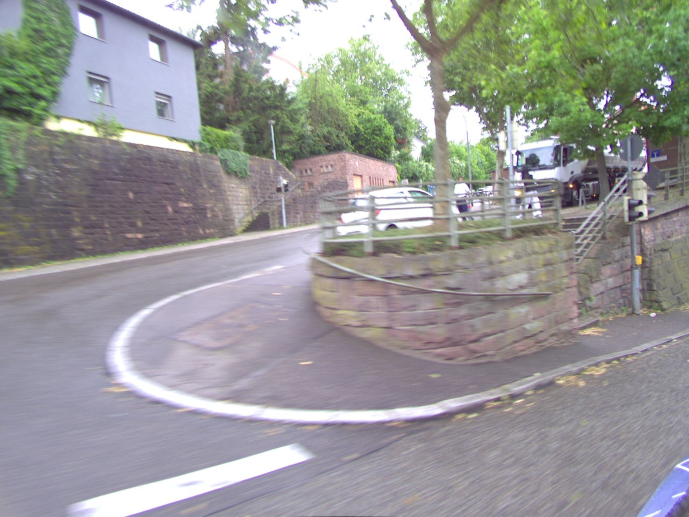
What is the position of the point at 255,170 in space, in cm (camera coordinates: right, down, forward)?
(-628, -600, 3019)

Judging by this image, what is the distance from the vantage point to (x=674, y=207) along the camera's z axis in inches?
477

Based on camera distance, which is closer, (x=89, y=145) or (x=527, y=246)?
(x=527, y=246)

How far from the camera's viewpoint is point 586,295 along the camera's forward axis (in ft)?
30.2

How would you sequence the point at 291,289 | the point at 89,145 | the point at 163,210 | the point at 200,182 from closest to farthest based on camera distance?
the point at 291,289, the point at 89,145, the point at 163,210, the point at 200,182

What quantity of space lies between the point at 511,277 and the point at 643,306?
636 cm

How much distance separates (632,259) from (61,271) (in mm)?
16216

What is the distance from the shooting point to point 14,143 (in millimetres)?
15727

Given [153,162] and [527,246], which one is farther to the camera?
[153,162]

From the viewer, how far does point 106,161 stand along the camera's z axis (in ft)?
61.7

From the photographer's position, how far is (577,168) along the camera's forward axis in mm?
19324

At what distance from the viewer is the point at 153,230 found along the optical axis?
2017 cm

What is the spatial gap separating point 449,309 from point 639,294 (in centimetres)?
744

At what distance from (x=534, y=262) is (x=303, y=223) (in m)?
24.0

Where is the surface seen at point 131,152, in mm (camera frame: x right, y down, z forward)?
(-10018, -4818, 20177)

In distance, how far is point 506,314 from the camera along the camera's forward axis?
242 inches

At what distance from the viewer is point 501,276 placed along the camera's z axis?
6.08 meters

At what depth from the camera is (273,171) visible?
32070 millimetres

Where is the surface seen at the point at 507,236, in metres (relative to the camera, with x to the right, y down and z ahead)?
(2.46, -0.32, 6.46)

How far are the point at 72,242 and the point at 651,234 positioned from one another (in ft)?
63.9

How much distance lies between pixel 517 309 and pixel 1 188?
1730cm

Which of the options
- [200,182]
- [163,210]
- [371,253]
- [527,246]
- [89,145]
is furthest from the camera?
[200,182]

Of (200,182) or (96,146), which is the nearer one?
(96,146)
